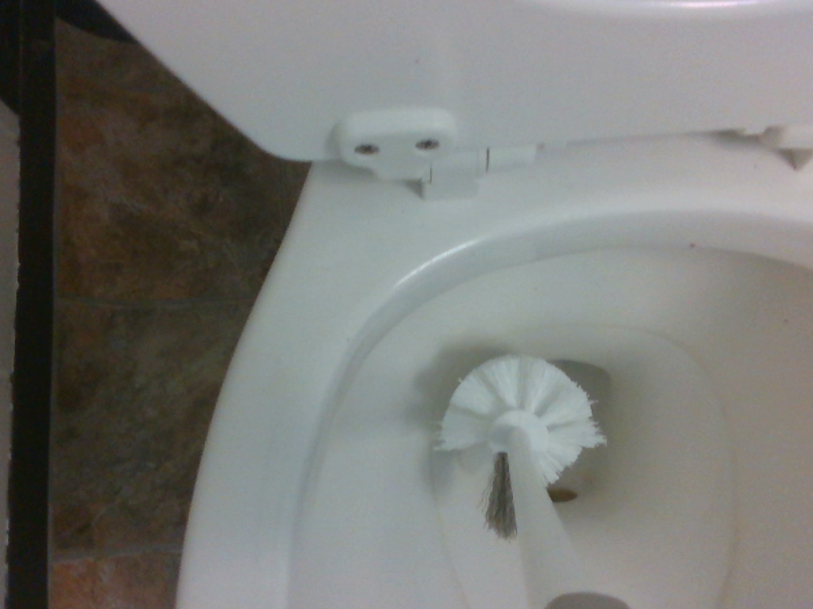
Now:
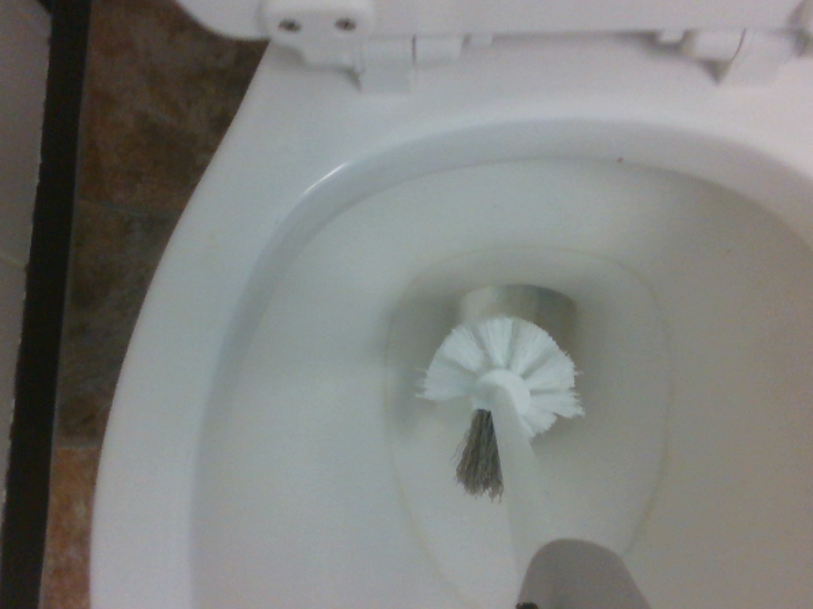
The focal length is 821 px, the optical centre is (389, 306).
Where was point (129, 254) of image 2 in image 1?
[117, 351]
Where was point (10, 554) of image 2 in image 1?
out of view
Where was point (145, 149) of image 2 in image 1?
[125, 241]
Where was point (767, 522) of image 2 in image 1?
out of view
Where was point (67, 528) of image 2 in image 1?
out of view
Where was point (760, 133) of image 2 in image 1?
out of view
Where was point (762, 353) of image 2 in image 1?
out of view
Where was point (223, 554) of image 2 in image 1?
out of view
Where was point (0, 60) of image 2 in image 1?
out of view
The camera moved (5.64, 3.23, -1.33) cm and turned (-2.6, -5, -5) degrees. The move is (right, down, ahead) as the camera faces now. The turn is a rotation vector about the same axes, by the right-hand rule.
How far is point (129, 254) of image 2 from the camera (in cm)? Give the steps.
In image 1: (117, 351)
Lens distortion: small
Corrected for the turn = (117, 351) rotated by (2.6, 5, 5) degrees = (193, 293)
Disparity in x = 193 − 129 = 64 px
Pixels from centre = 193 − 389 = -196 px
Depth = (focal length × move right − pixels from centre × move ahead) / disparity = (821 × 5.64 − (-196) × (-1.33)) / 64 = (4630.44 − 260.68) / 64 = 4369.76 / 64 = 68.3 cm
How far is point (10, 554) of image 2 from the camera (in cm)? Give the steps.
In image 1: out of view, so can't triangulate
Depth ≈ 65.7 cm
